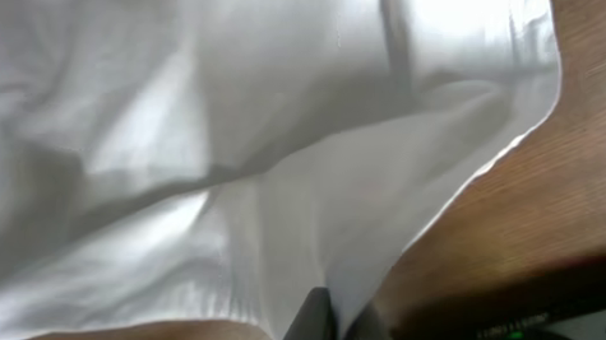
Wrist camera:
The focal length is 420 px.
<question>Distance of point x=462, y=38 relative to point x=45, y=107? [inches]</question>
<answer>It's about 12.6 in.</answer>
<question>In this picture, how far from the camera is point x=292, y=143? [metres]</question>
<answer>That's 0.278 m.</answer>
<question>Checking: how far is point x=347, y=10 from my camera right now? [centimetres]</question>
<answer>Somewhere near 23.0 cm.</answer>
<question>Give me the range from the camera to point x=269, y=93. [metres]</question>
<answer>Looks like 0.268 m.</answer>
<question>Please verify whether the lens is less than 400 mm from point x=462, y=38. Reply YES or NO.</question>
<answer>YES</answer>
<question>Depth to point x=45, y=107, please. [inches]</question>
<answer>Its depth is about 13.6 in.</answer>
